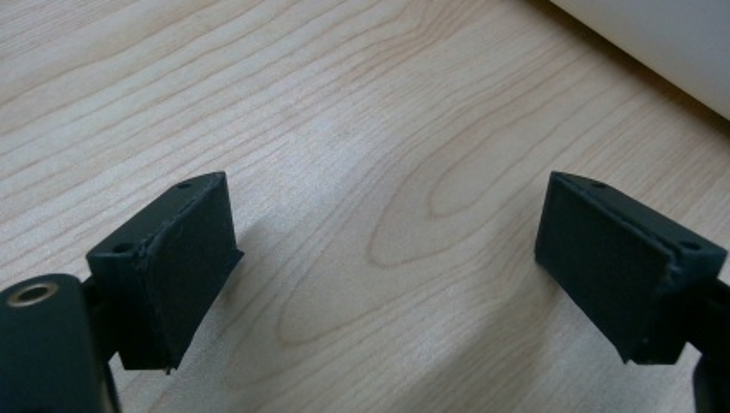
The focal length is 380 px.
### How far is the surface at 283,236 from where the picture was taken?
0.106 meters.

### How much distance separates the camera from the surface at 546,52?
0.133 meters.

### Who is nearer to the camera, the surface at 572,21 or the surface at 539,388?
The surface at 539,388.

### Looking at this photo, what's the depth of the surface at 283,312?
0.098 meters.

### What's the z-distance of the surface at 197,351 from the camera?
0.094 meters.

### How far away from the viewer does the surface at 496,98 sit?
0.125 meters.

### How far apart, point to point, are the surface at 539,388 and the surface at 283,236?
0.077 meters.

